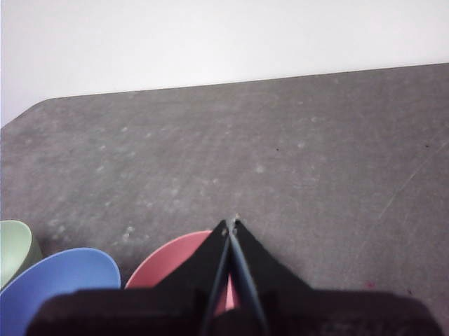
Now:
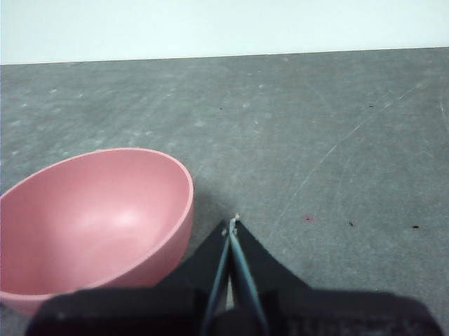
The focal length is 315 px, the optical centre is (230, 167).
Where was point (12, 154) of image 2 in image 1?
[106, 205]
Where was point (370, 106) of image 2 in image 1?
[426, 146]
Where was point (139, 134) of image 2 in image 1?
[208, 182]
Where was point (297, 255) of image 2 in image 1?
hidden
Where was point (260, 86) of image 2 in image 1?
[313, 119]
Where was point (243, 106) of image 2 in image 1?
[299, 145]
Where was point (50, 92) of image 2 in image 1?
[122, 130]
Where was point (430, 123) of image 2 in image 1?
out of view
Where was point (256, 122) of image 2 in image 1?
[312, 166]
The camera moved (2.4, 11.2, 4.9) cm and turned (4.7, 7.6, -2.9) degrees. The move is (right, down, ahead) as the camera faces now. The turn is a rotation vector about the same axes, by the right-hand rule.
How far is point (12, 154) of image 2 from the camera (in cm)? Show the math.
In image 1: (106, 205)
Lens distortion: small
With the camera's turn undone = (106, 205) rotated by (-4.7, -7.6, 2.9) degrees = (50, 227)
Shift in y = 227 - 154 = 73 px
Pixels from centre = 227 - 167 = 60 px
Depth = (focal length * move down - pixels from centre * move ahead) / shift = (315 * 11.2 - 60 * 4.9) / 73 = (3528 - 294) / 73 = 3234 / 73 = 44.3 cm
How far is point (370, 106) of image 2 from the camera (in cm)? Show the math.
In image 1: (426, 146)
Lens distortion: small
With the camera's turn undone = (426, 146) rotated by (-4.7, -7.6, 2.9) degrees = (372, 181)
Shift in y = 181 - 106 = 75 px
Pixels from centre = 181 - 167 = 14 px
Depth = (focal length * move down - pixels from centre * move ahead) / shift = (315 * 11.2 - 14 * 4.9) / 75 = (3528 - 68.6) / 75 = 3459.4 / 75 = 46.1 cm
